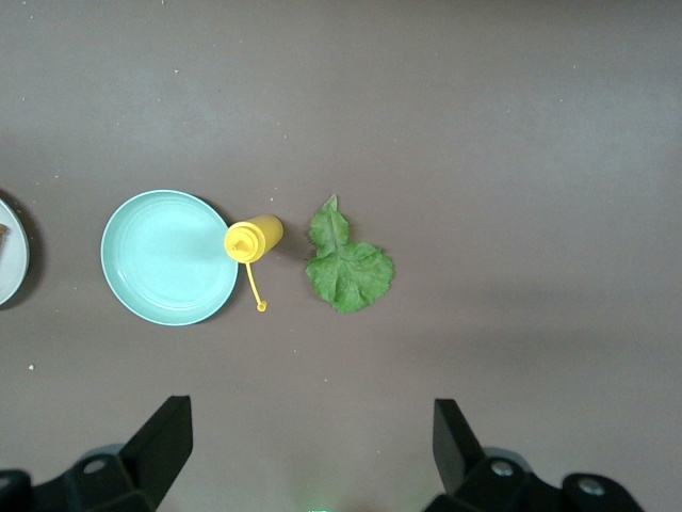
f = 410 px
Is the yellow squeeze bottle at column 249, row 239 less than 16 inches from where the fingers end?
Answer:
yes
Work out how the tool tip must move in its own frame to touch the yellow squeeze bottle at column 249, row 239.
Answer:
left 3.5 inches / up 1.8 inches / forward 11.7 inches
